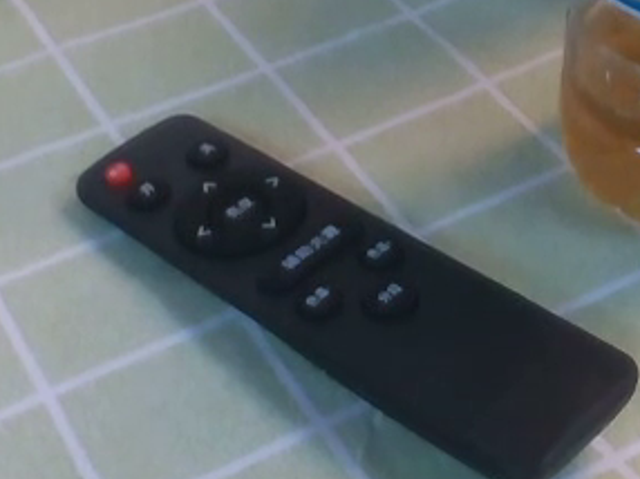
Is the spot at (x=265, y=108) at a shallower depth than the spot at (x=609, y=72)? Answer: no
How far is the spot at (x=394, y=316) from where the picture was taken? [cm] Answer: about 28.7 centimeters
I want to know how far the spot at (x=634, y=285) is from the camera. [cm] Answer: about 31.3 centimeters
Distance of the spot at (x=394, y=316) relative to the spot at (x=634, y=285)? [cm] Answer: about 6.3 centimeters
The spot at (x=63, y=379) is how far from the camera? [cm] Answer: about 30.4 centimeters
What distance separates the spot at (x=289, y=283) from the camera? [cm] Answer: about 29.9 centimeters
how about the spot at (x=303, y=298), is it farther than 50 centimeters from the camera Answer: no
